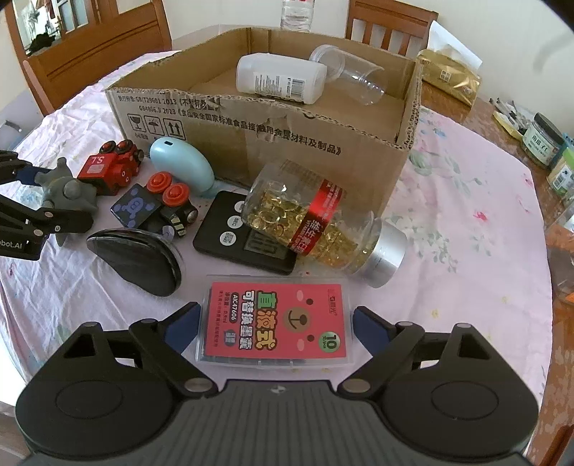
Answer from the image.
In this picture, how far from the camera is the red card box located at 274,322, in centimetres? 14.2
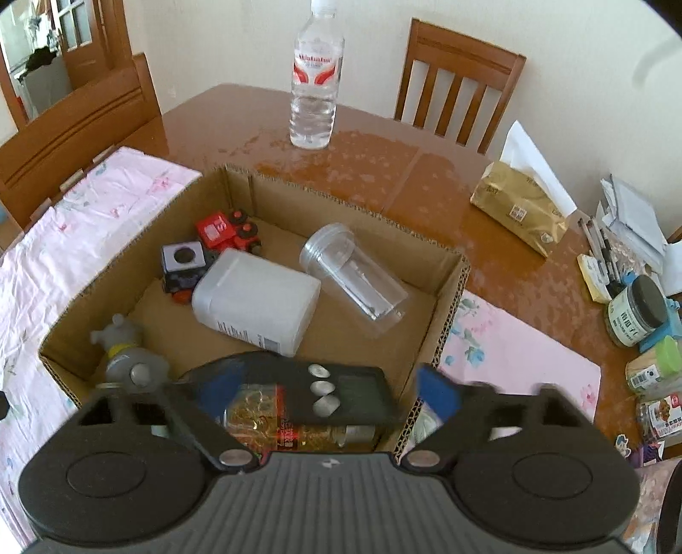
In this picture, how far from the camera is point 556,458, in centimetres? 4.7
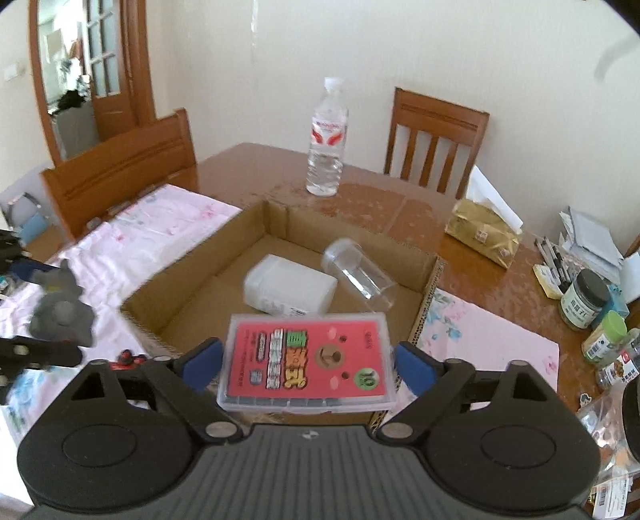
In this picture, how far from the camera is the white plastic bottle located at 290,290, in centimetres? 30.1
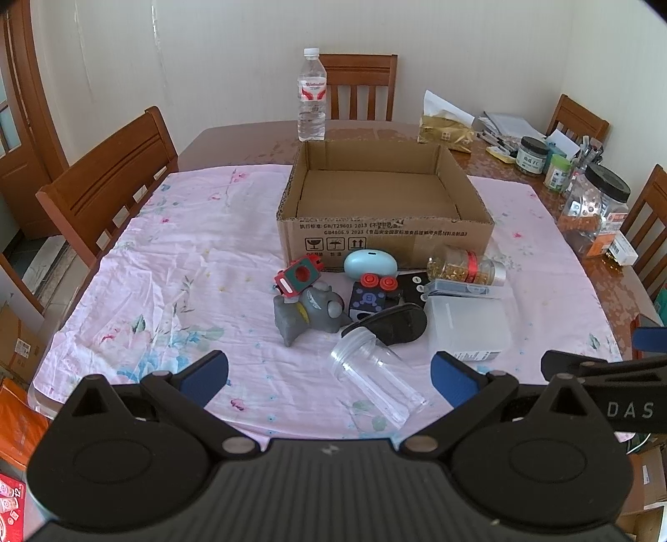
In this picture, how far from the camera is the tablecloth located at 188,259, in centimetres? 39.5
